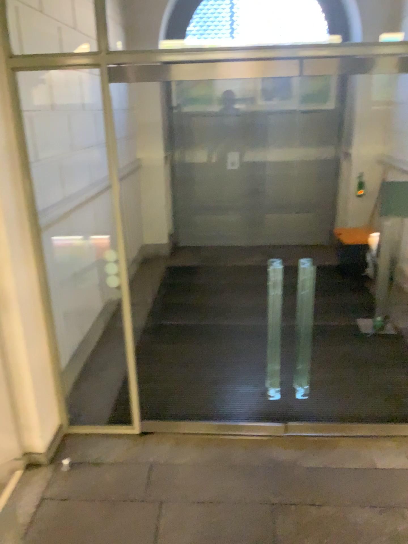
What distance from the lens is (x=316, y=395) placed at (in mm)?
4363

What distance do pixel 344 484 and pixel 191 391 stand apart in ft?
5.44

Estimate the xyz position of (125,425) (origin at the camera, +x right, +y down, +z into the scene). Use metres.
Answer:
(-0.67, 1.37, 3.94)

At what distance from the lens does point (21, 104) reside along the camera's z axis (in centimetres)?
344

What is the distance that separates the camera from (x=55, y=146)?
4.05m

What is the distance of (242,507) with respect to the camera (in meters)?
3.15

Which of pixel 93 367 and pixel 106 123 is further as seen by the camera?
pixel 93 367

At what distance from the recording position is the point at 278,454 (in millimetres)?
3621

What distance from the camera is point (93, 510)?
3.16 meters

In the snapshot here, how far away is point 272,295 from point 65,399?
7.36 feet

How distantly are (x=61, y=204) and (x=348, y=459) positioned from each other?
10.8 feet

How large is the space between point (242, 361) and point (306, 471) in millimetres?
1643

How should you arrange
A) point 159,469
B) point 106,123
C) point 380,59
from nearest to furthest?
point 380,59, point 106,123, point 159,469

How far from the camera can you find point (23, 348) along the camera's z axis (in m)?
3.35

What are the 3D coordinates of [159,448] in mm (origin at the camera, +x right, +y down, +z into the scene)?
(-357, 1489, 3723)

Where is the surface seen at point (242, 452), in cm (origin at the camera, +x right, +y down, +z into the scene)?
(31, 150, 366)

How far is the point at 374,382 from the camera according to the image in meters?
4.50

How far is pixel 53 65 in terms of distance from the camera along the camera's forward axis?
299 cm

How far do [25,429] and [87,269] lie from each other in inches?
73.3

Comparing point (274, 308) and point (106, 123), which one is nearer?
point (106, 123)

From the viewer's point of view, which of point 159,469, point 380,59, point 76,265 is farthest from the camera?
point 76,265

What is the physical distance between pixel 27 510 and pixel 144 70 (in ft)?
8.42
